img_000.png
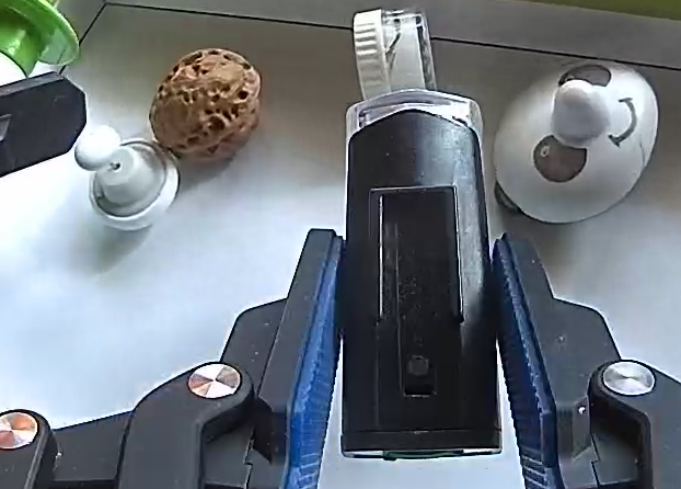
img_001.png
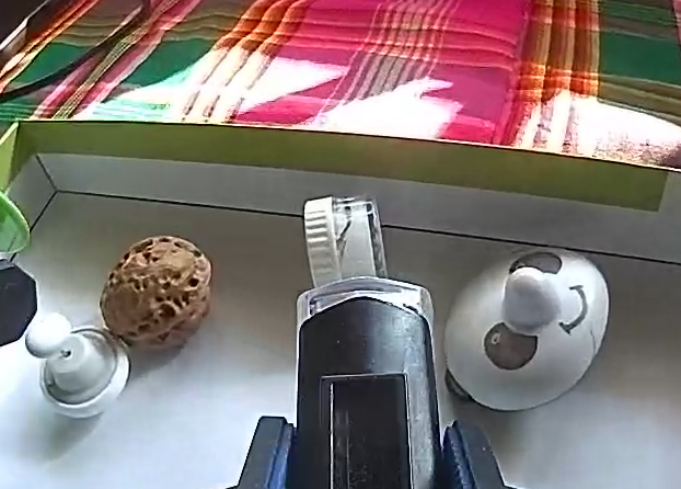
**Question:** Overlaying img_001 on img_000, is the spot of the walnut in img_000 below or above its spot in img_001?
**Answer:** Above.

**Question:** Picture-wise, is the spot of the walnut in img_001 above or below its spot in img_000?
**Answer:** Below.

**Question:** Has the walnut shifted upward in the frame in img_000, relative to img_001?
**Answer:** Yes.

